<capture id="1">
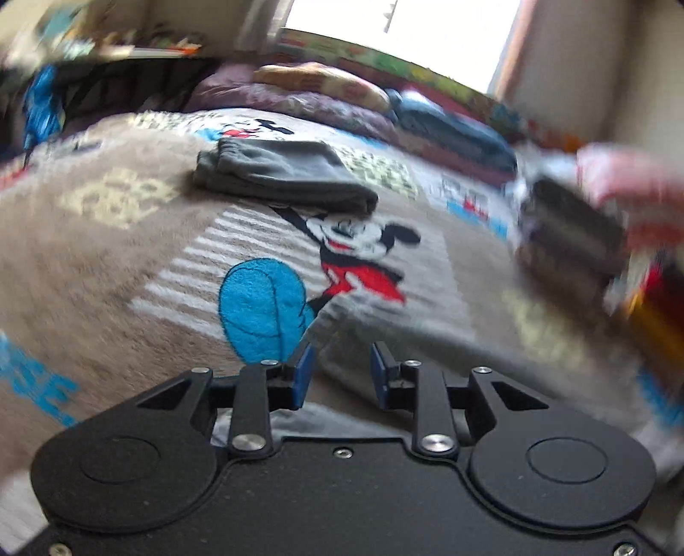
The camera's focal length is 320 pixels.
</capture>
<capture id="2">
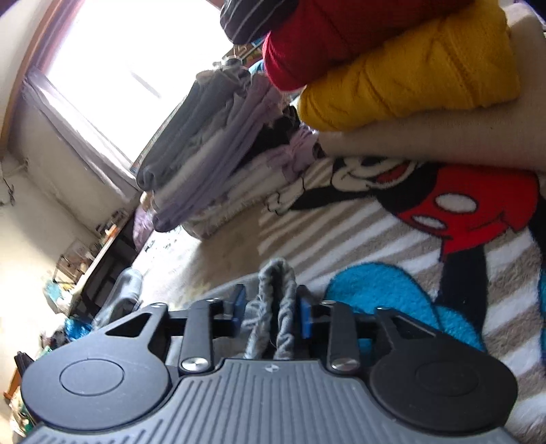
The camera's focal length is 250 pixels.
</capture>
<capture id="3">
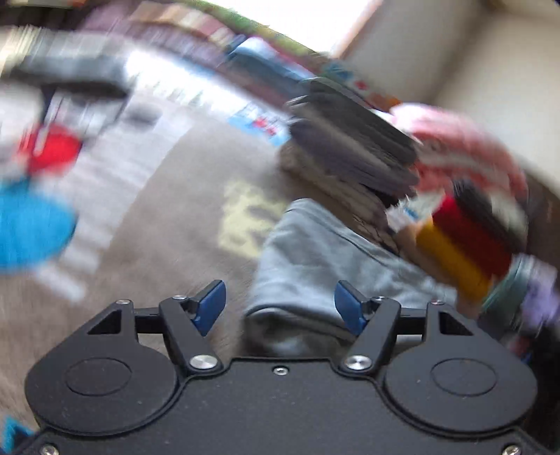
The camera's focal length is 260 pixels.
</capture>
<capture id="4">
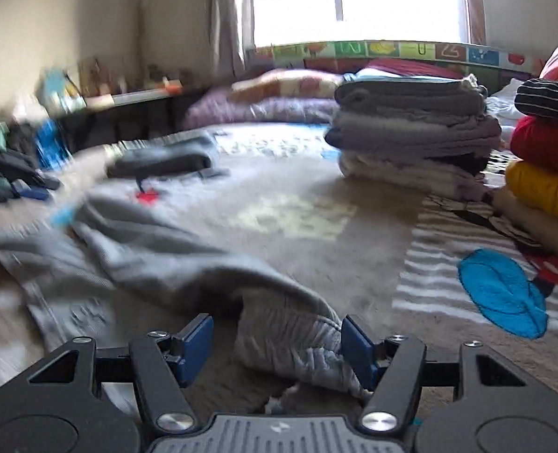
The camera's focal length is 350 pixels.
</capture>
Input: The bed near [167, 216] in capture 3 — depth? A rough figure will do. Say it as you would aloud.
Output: eight inches
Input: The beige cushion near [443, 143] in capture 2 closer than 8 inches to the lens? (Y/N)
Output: Y
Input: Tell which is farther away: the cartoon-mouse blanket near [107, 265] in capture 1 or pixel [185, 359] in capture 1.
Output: the cartoon-mouse blanket near [107, 265] in capture 1
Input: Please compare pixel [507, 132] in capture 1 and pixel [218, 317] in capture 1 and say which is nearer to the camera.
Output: pixel [218, 317] in capture 1
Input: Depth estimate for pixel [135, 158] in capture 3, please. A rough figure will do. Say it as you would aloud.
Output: nine inches
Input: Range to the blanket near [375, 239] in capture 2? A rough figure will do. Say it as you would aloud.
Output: six inches
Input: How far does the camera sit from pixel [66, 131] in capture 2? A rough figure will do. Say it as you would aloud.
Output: fifty-one inches
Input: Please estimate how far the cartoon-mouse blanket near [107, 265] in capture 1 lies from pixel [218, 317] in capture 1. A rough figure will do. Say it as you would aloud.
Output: five inches
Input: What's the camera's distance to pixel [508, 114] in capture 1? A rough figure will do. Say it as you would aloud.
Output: fifty-five inches
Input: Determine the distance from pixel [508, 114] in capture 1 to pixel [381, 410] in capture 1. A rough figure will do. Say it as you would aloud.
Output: sixty-nine inches
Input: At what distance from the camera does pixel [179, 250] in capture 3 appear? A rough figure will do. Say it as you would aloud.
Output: seven inches
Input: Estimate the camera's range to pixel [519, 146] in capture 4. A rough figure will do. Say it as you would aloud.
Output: fourteen inches
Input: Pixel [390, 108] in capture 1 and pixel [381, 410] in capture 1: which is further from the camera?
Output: pixel [390, 108] in capture 1
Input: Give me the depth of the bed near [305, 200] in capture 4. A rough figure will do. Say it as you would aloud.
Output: nineteen inches
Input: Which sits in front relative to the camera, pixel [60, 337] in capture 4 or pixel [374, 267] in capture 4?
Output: pixel [60, 337] in capture 4
